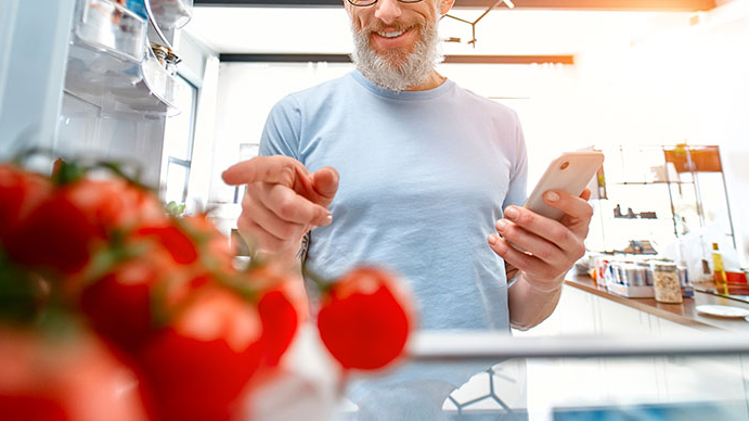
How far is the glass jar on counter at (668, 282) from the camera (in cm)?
189.5
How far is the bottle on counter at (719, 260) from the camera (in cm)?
214.8
